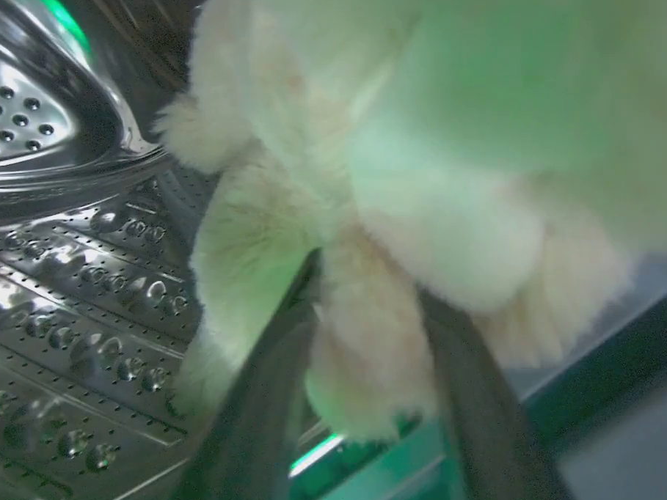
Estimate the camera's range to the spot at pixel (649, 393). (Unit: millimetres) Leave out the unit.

67

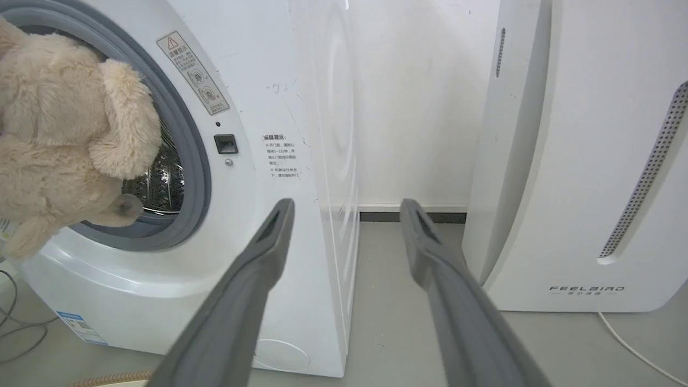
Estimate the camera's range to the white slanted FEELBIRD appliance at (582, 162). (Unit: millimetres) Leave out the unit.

381

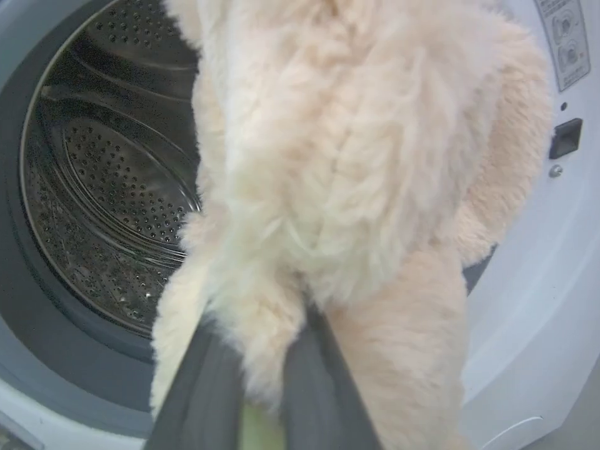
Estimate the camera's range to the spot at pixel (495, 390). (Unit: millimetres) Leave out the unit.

301

